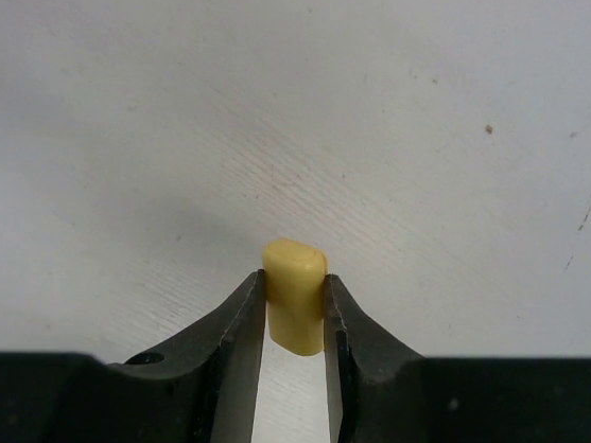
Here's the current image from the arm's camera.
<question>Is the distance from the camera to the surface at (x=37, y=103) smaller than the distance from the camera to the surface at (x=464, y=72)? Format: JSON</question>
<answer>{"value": true}</answer>
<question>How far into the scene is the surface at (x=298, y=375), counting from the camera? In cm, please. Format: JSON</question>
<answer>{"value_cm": 29.3}</answer>
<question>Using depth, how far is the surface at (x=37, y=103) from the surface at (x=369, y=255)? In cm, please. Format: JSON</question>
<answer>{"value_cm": 23.6}</answer>
